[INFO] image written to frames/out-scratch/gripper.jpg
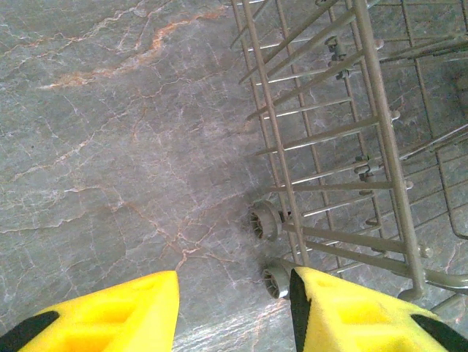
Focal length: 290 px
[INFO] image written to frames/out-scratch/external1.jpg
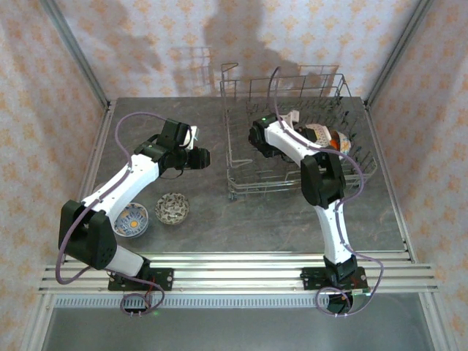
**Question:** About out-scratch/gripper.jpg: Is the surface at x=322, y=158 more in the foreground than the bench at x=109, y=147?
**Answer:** no

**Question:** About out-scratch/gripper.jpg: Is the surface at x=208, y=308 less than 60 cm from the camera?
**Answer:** yes

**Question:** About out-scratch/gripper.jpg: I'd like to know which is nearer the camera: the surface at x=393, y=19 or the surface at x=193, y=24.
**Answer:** the surface at x=193, y=24

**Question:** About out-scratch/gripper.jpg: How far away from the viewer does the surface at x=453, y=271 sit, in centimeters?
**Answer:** 36 cm

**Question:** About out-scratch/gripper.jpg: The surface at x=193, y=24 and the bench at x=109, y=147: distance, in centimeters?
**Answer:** 14 cm

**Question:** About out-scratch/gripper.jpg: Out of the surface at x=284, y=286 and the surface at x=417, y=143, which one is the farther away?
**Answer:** the surface at x=417, y=143

